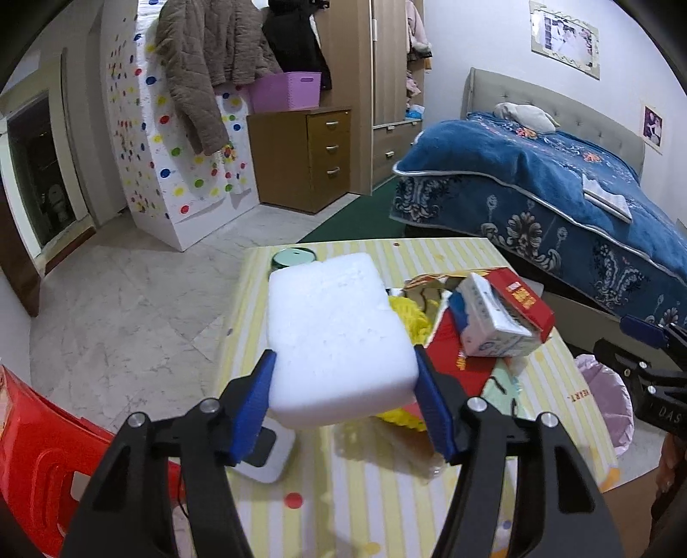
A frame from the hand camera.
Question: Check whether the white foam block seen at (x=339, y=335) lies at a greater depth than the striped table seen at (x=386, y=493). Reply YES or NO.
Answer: NO

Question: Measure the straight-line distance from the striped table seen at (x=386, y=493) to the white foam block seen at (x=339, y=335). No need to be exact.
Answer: About 0.16 m

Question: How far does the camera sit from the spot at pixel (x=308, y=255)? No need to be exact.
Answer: About 0.38 m

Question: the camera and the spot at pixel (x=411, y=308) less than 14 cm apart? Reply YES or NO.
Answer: NO

